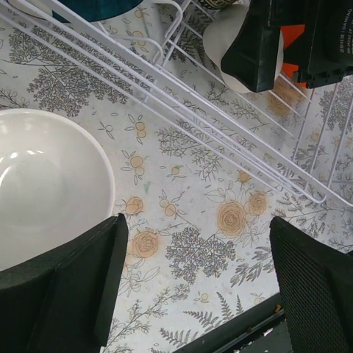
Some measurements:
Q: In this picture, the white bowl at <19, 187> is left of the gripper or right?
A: left
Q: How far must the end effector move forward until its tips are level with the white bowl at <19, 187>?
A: about 3.3 inches
